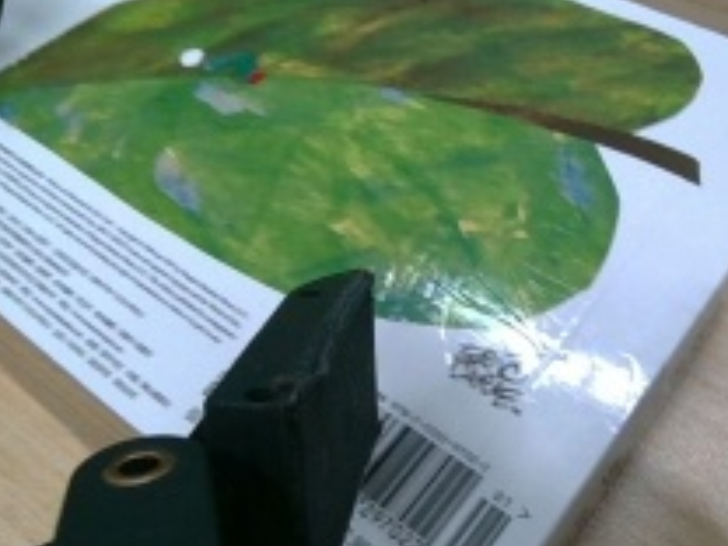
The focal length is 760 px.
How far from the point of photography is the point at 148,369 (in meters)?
0.121

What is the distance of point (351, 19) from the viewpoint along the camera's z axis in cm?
17.2

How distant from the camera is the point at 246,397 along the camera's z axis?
7.1cm

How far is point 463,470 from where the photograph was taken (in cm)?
9.5

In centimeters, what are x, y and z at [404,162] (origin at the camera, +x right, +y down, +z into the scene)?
(0.7, -1.9, 13.4)

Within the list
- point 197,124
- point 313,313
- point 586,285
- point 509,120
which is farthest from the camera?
point 197,124

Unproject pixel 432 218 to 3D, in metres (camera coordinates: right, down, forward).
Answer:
(0.011, -0.009, 0.122)

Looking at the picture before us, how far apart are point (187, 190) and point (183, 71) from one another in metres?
0.042

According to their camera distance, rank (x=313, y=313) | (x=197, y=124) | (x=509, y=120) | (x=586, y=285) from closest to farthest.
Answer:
(x=313, y=313)
(x=586, y=285)
(x=509, y=120)
(x=197, y=124)

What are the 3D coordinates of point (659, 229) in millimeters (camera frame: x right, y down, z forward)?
(45, -7, 112)

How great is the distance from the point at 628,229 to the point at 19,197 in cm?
11.7

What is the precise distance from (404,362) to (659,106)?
0.069 m

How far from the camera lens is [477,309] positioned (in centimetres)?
10.7

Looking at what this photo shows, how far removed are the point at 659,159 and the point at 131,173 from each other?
0.322 ft

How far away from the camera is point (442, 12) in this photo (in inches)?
6.54

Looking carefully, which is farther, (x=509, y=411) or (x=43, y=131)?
(x=43, y=131)

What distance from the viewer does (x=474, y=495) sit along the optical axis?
93mm

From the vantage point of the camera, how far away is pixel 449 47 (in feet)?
0.517

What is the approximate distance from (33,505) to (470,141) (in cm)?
9.5

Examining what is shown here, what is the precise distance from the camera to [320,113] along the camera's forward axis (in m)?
0.151

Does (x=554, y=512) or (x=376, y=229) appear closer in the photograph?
(x=554, y=512)

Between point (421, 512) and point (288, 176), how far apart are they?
6.7cm
